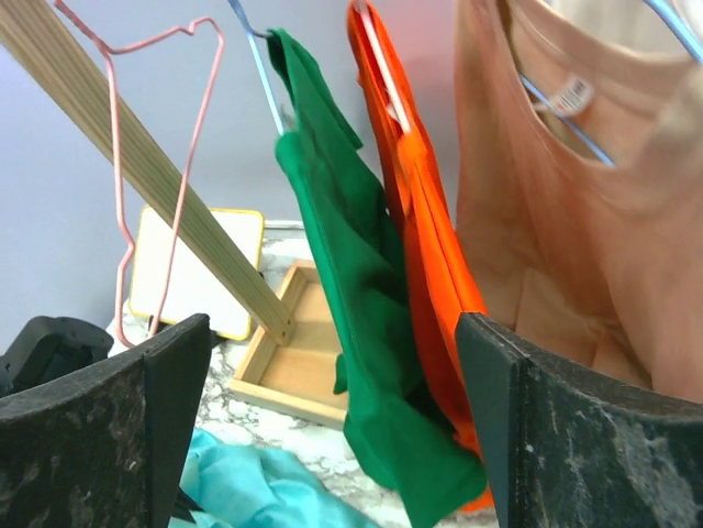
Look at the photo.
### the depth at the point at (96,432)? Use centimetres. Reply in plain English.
From the viewpoint of this photo, the point at (96,432) is 7.9 centimetres away.

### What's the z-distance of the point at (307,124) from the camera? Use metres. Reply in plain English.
The camera is separated from the point at (307,124) by 0.310 metres.

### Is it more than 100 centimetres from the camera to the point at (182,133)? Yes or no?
No

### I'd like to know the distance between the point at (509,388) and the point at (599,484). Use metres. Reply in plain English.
Measured in 3D, the distance from the point at (509,388) to the point at (599,484) is 0.035 metres.

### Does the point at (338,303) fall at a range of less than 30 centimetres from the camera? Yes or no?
Yes

